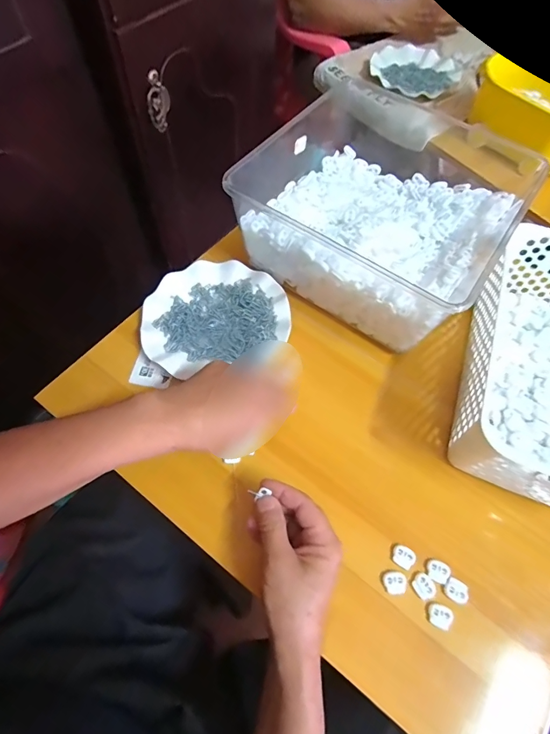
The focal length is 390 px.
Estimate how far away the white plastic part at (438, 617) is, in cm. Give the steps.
Edges: (440, 604), (440, 630)
True size ≈ 2.5 cm
Apparent size = 630 − 604 = 26 px
Depth = focal length × true size / apparent size = 390 × 2.5 / 26 = 37.5 cm
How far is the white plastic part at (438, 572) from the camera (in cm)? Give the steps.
Edges: (426, 564), (449, 577)
True size ≈ 2.7 cm
Apparent size = √((449 − 426)² + (577 − 564)²) = 26 px
Depth = focal length × true size / apparent size = 390 × 2.7 / 26 = 40.5 cm
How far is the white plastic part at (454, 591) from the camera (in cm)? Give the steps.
Edges: (444, 584), (468, 599)
True size ≈ 2.8 cm
Apparent size = √((468 − 444)² + (599 − 584)²) = 28 px
Depth = focal length × true size / apparent size = 390 × 2.8 / 28 = 39.0 cm
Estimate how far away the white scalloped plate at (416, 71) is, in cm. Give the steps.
Edges: (369, 64), (462, 77)
True size ≈ 19.7 cm
Apparent size = √((462 − 369)² + (77 − 64)²) = 94 px
Depth = focal length × true size / apparent size = 390 × 19.7 / 94 = 81.7 cm
